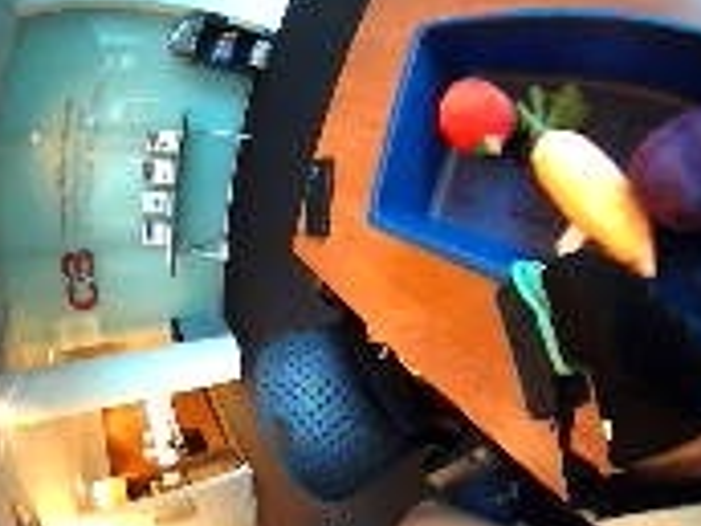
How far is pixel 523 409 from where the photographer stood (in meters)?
0.30

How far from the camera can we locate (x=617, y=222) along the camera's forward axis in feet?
0.60

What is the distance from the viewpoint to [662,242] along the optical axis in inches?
7.12

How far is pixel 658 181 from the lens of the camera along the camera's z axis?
145mm

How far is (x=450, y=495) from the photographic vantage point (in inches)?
18.87

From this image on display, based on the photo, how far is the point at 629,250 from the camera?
18.0 cm

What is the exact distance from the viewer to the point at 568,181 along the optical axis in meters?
0.21
